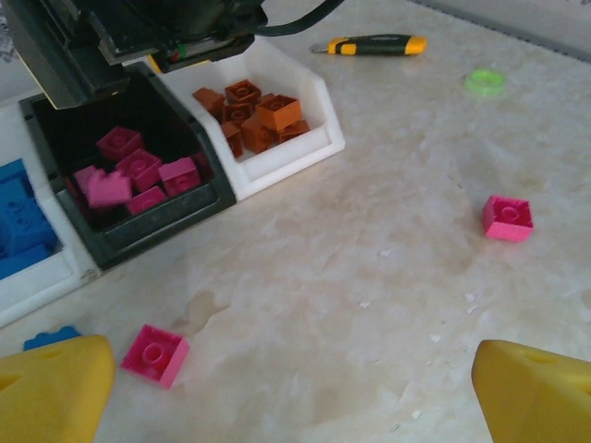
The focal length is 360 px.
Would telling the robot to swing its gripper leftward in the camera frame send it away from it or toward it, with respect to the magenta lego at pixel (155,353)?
toward it
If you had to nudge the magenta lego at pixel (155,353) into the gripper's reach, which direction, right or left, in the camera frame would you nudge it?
right
